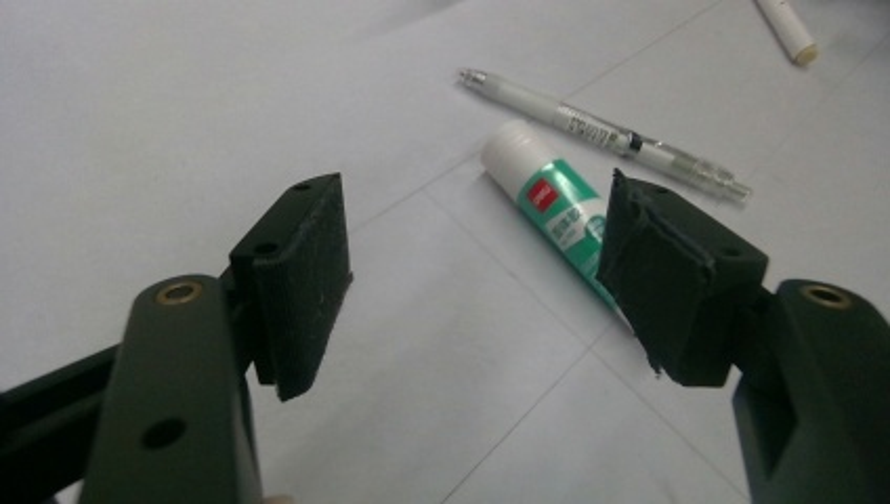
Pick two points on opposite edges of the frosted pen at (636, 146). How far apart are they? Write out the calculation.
True size ~ 14.7 cm
Opposite edges: (460, 72), (750, 194)
Size in the image = sqrt((750 - 460)**2 + (194 - 72)**2) = 315 px
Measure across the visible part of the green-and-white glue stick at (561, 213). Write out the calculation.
True size ~ 2.3 cm
Opposite edges: (543, 230), (589, 188)
Size in the image = sqrt((589 - 543)**2 + (230 - 188)**2) = 62 px
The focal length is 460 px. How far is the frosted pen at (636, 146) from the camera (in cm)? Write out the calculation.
Depth = focal length * true size / size in the image = 460 * 14.7 / 315 = 21.5 cm
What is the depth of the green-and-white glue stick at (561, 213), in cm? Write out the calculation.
Depth = focal length * true size / size in the image = 460 * 2.3 / 62 = 17.1 cm
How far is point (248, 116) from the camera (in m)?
0.202
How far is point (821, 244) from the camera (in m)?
0.201
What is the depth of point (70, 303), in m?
0.148
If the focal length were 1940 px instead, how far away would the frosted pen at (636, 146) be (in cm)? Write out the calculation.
Depth = focal length * true size / size in the image = 1940 * 14.7 / 315 = 90.5 cm
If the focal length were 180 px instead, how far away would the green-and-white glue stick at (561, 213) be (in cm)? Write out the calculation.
Depth = focal length * true size / size in the image = 180 * 2.3 / 62 = 6.7 cm
